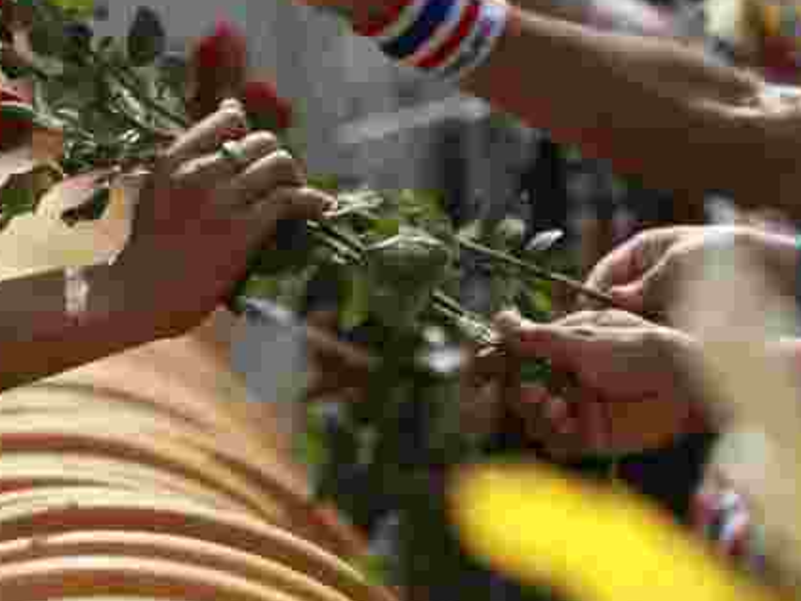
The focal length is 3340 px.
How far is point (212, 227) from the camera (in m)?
1.623
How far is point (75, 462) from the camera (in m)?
1.734
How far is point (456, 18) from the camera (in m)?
1.894
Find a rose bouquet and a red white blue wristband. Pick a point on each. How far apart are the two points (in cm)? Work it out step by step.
Rose bouquet: pixel (311, 269), depth ~ 169.8 cm
Red white blue wristband: pixel (441, 20), depth ~ 189.0 cm
Difference in the image plane ~ 15.8 cm
Depth difference = 189.0 - 169.8 = 19.2 cm
Distance = sqrt(difference in the image plane**2 + depth difference**2) = sqrt(15.8**2 + 19.2**2) = 24.9 cm
